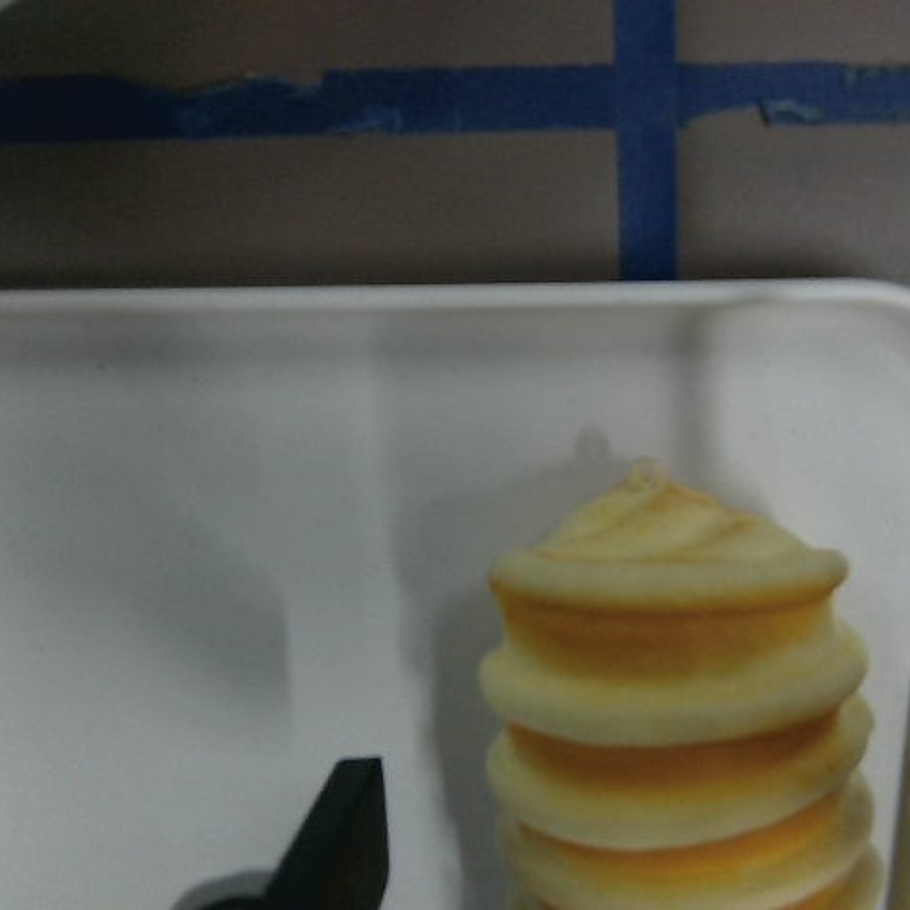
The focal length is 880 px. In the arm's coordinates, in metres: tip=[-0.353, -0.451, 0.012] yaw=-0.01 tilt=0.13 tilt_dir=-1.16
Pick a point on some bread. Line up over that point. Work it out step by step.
Bread: at (666, 721)
Spot straight below the gripper: (646, 772)
Gap right in the picture ≈ 0.000 m
Gap up in the picture ≈ 0.026 m
Picture right, in the arm's axes = (cos(yaw), sin(yaw)) = (cos(-0.01), sin(-0.01)) = (1.000, -0.010)
Picture up, in the arm's axes = (-sin(yaw), cos(yaw)) = (0.010, 1.000)
Move = gap right × picture right + gap up × picture up = 0.000 × (1.000, -0.010) + 0.026 × (0.010, 1.000) = (0.000, 0.026) m
Goal = tip + move = (-0.353, -0.451) + (0.000, 0.026) = (-0.353, -0.425) m
Length of the move = √(0.000² + 0.026²) = 0.026 m
Already lined up (within 0.02 m)? 0.026 ≥ 0.02, so no
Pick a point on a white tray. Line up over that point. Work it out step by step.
White tray: at (200, 476)
Spot straight below the gripper: (646, 772)
Gap right in the picture ≈ -0.079 m
Gap up in the picture ≈ 0.055 m
Picture right, in the arm's axes = (cos(yaw), sin(yaw)) = (cos(-0.01), sin(-0.01)) = (1.000, -0.010)
Picture up, in the arm's axes = (-sin(yaw), cos(yaw)) = (0.010, 1.000)
Move = gap right × picture right + gap up × picture up = -0.079 × (1.000, -0.010) + 0.055 × (0.010, 1.000) = (-0.078, 0.056) m
Goal = tip + move = (-0.353, -0.451) + (-0.078, 0.056) = (-0.431, -0.395) m
Length of the move = √((-0.078)² + 0.056²) = 0.096 m
Already lined up (within 0.02 m)? 0.096 ≥ 0.02, so no
